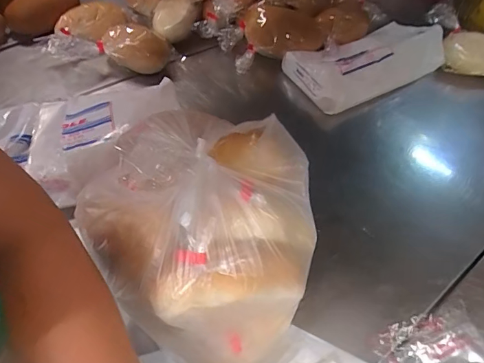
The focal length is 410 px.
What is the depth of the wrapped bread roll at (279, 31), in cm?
80.9
